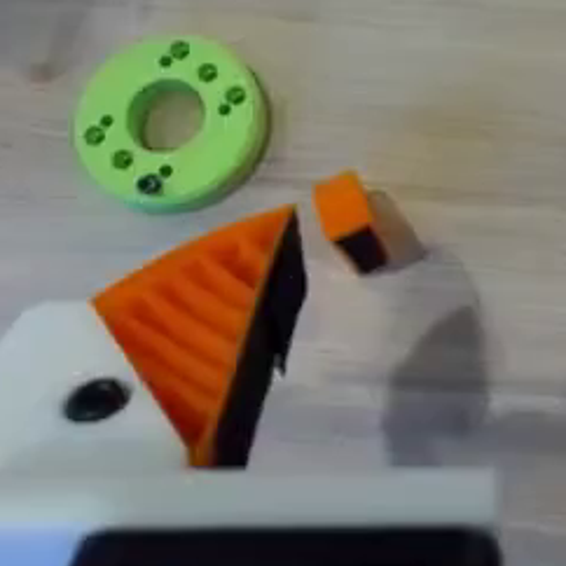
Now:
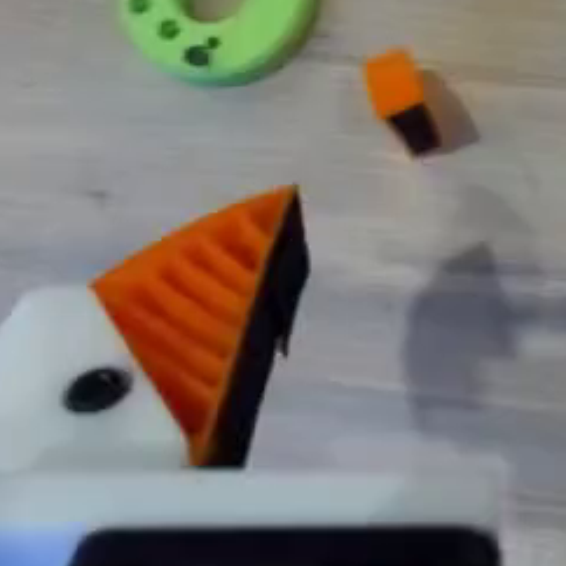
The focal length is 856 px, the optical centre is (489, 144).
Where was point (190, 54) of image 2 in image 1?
[143, 183]
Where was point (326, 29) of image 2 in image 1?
[276, 155]
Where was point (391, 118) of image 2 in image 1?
[340, 239]
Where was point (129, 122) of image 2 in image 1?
[81, 250]
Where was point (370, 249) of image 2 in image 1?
[320, 369]
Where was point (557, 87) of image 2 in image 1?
[499, 204]
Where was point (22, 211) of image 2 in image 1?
out of view
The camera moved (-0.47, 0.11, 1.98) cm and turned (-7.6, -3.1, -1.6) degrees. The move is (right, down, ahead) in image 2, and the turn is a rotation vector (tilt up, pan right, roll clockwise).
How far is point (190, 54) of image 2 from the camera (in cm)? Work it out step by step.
In image 1: (143, 183)
Lens distortion: small
With the camera's turn undone = (143, 183) rotated by (7.6, 3.1, 1.6) degrees = (195, 61)
Parallax in y = 61 - 54 = 7 px, too small to triangulate
Depth ~ 39.7 cm
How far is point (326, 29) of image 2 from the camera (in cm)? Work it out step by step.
In image 1: (276, 155)
Lens distortion: small
With the camera's turn undone = (276, 155) rotated by (7.6, 3.1, 1.6) degrees = (325, 36)
Parallax in y = 36 - 29 = 7 px, too small to triangulate
Depth ~ 41.5 cm
